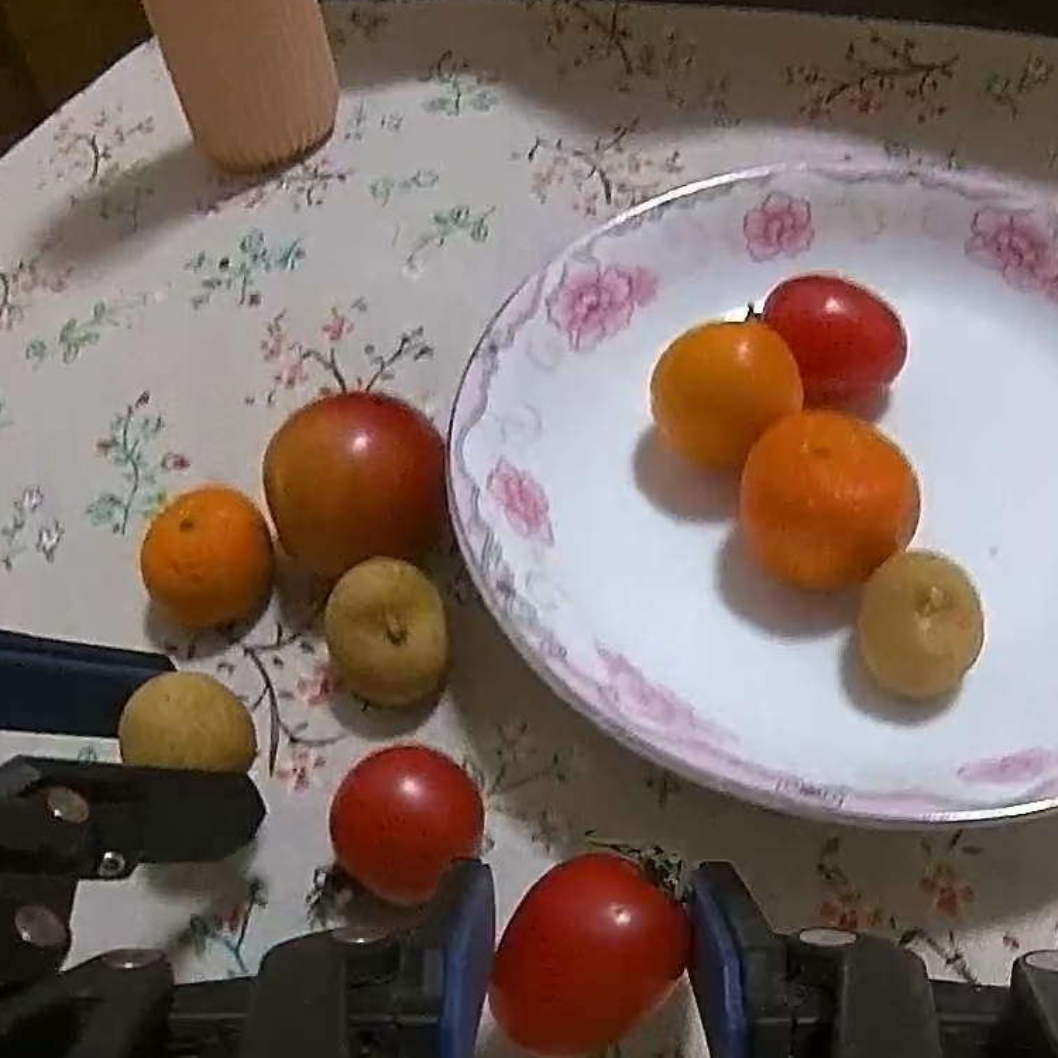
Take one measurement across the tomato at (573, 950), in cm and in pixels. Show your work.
True size: about 2.3 cm
Edge pixels: (522, 900), (640, 1017)
Size in the image = sqrt((640 - 522)^2 + (1017 - 900)^2) = 166 px
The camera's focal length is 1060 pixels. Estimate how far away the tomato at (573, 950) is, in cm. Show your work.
Distance = focal length * true size / size in the image = 1060 * 2.3 / 166 = 14.7 cm
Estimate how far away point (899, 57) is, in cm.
31.8
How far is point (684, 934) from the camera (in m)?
0.140
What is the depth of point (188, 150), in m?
0.367
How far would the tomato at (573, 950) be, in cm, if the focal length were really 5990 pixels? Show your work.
Distance = focal length * true size / size in the image = 5990 * 2.3 / 166 = 83.0 cm
